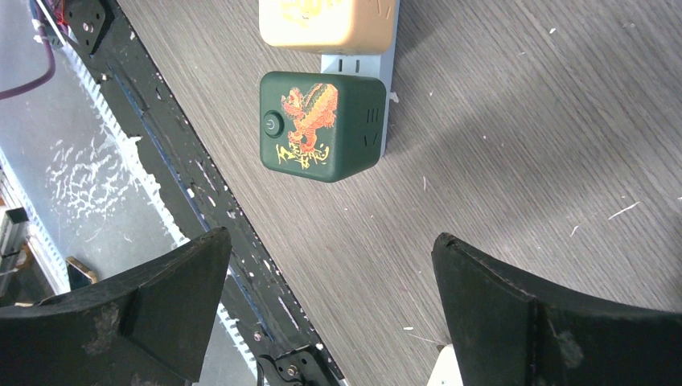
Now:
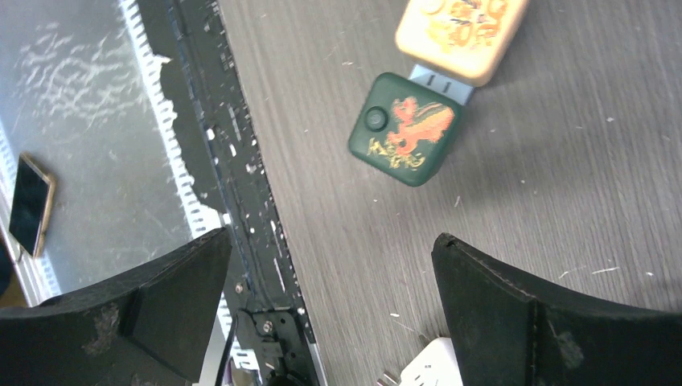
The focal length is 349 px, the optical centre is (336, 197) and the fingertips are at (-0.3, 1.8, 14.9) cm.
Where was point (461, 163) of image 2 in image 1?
[413, 140]
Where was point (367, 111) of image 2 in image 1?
[263, 119]
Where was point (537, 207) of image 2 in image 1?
[513, 163]
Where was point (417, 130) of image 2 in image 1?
[311, 120]
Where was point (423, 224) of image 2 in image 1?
[400, 219]
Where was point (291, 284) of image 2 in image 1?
[301, 319]
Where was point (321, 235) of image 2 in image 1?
[310, 261]
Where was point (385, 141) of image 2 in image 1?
[288, 143]
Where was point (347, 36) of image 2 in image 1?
[265, 56]
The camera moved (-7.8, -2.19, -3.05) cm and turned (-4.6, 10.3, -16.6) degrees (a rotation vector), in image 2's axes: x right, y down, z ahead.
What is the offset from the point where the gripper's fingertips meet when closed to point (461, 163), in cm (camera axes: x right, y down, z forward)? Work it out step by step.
In image 1: (413, 140)
Lens distortion: small
Without the rotation = (413, 140) rotated by (4.6, -10.3, 16.6) degrees = (367, 128)
Disparity in x = 367 − 461 = -94 px
Pixels from centre = 367 − 336 = 31 px
Depth = (focal length × move right − pixels from centre × move ahead) / disparity = (349 × (-7.8) − 31 × (-3.05)) / (-94) = (-2722.2 − (-94.55)) / (-94) = -2627.65 / (-94) = 28.0 cm
Right of the camera = (x − centre x) × depth / focal length = (461 − 336) × 28.0 / 349 = 10.0 cm
Down from the camera = (y − centre y) × depth / focal length = (163 − 197) × 28.0 / 349 = -2.7 cm
From the fingertips = (right, down, depth) − fingertips = (10.0, -2.7, 28.0) − (-0.3, 1.8, 14.9) = (10.3, -4.5, 13.1) cm
Between the fingers? no
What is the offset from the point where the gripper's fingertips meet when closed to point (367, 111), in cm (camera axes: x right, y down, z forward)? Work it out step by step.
In image 1: (263, 119)
Lens distortion: small
Without the rotation = (263, 119) rotated by (4.6, -10.3, 16.6) degrees = (225, 56)
Disparity in x = 225 − 367 = -142 px
Pixels from centre = 225 − 336 = -111 px
Depth = (focal length × move right − pixels from centre × move ahead) / disparity = (349 × (-7.8) − (-111) × (-3.05)) / (-142) = (-2722.2 − 338.55) / (-142) = -3060.75 / (-142) = 21.6 cm
Right of the camera = (x − centre x) × depth / focal length = (367 − 336) × 21.6 / 349 = 1.9 cm
Down from the camera = (y − centre y) × depth / focal length = (111 − 197) × 21.6 / 349 = -5.3 cm
From the fingertips = (right, down, depth) − fingertips = (1.9, -5.3, 21.6) − (-0.3, 1.8, 14.9) = (2.2, -7.1, 6.7) cm
Between the fingers? no
